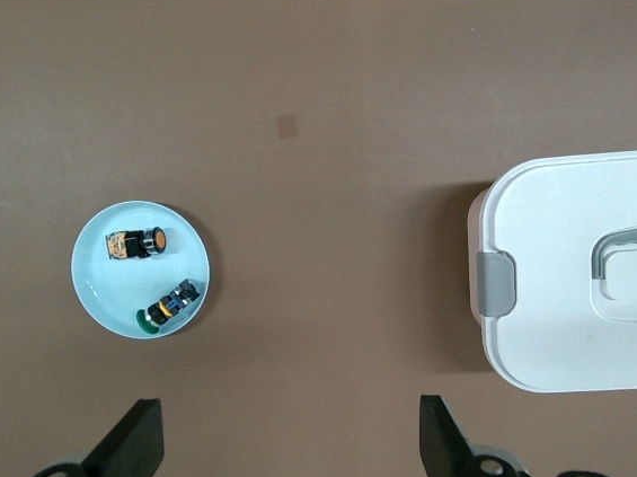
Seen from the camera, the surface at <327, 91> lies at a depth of 0.564 meters.
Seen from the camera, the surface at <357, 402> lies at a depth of 0.602 meters.
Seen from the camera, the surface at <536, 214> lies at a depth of 0.418 meters.
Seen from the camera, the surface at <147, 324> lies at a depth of 0.572 meters.
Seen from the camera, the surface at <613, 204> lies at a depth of 0.415 meters.
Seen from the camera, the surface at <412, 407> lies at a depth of 0.600 meters.
